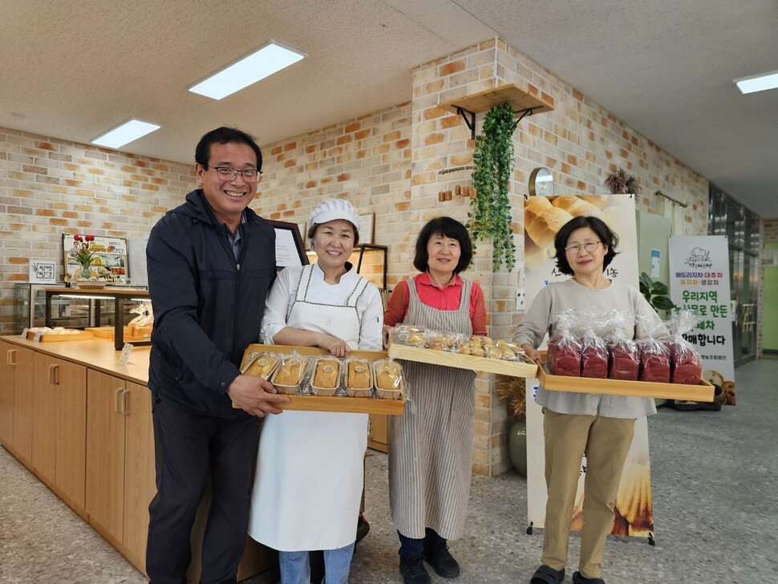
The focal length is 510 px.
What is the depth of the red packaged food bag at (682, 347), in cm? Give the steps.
Endpoints: (680, 310), (687, 384)
True size ≈ 25.2 cm
Size in pixels = sqrt((687 - 680)^2 + (384 - 310)^2) = 74 px
Depth = focal length * true size / size in pixels = 510 * 25.2 / 74 = 173.7 cm
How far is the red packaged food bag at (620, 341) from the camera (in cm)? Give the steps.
Endpoints: (618, 310), (625, 380)
True size ≈ 24.2 cm
Size in pixels = sqrt((625 - 618)^2 + (380 - 310)^2) = 70 px
Depth = focal length * true size / size in pixels = 510 * 24.2 / 70 = 176.3 cm
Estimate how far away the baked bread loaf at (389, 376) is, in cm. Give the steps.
Endpoints: (388, 359), (388, 389)
True size ≈ 9.6 cm
Size in pixels = 389 - 359 = 30 px
Depth = focal length * true size / size in pixels = 510 * 9.6 / 30 = 163.2 cm
